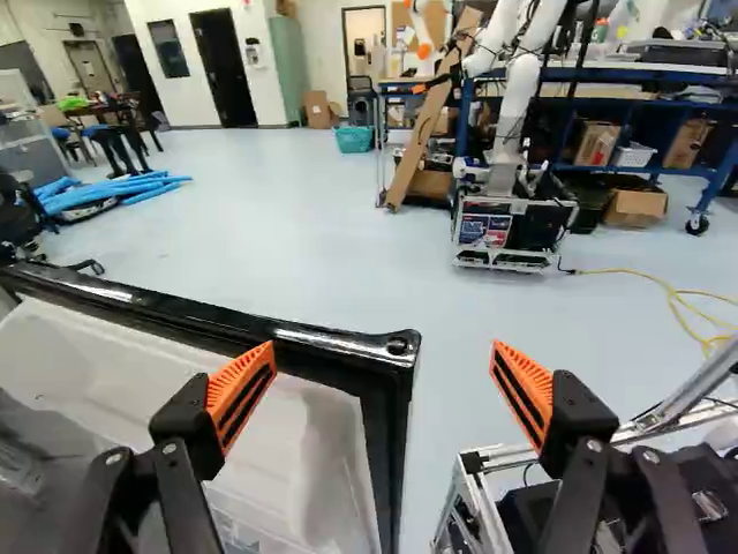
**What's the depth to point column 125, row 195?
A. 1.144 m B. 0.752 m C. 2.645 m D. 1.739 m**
C. 2.645 m

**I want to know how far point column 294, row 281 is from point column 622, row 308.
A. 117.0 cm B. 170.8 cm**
B. 170.8 cm

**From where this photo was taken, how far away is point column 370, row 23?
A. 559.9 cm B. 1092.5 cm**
A. 559.9 cm

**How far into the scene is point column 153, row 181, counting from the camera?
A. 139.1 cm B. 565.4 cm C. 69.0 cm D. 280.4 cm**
D. 280.4 cm

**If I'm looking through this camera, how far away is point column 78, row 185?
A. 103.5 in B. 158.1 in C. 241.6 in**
A. 103.5 in

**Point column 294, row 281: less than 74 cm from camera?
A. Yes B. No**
B. No

